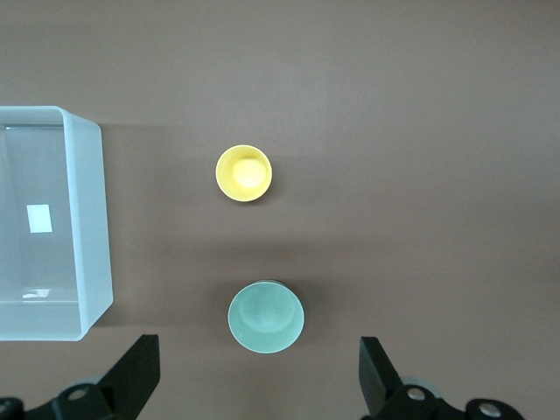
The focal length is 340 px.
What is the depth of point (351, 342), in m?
0.597
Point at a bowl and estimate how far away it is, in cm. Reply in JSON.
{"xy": [266, 316], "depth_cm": 58.2}
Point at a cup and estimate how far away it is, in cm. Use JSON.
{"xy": [244, 173], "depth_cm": 53.6}
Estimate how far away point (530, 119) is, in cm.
53.1
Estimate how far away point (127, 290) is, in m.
0.579
